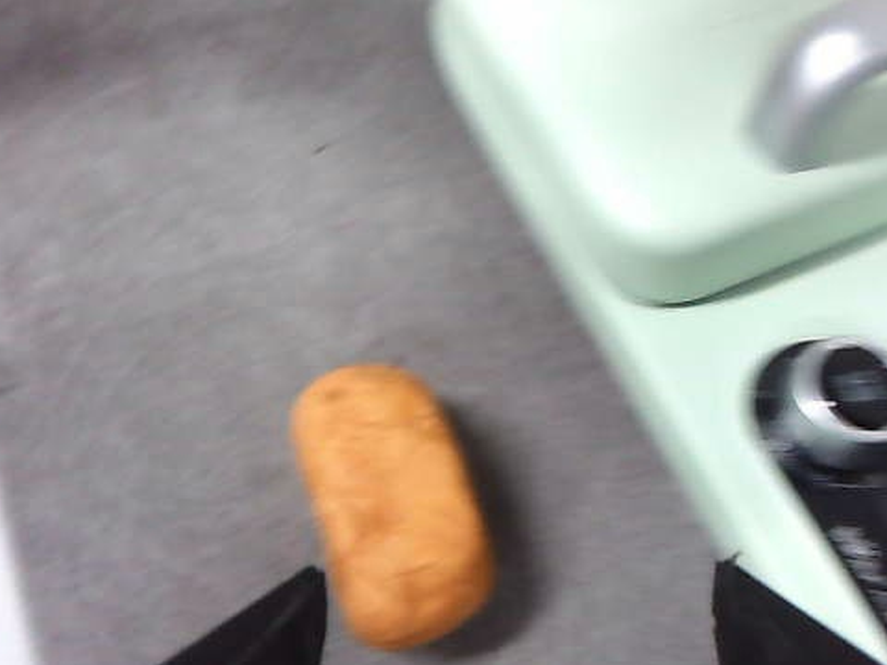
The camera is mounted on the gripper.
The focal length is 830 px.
The true width of the orange-brown potato seen at x=388, y=501 is 5 cm.
The span of the orange-brown potato seen at x=388, y=501 along its longest direction is 9 cm.
From where the picture was taken, the orange-brown potato seen at x=388, y=501 is about 24 cm away.
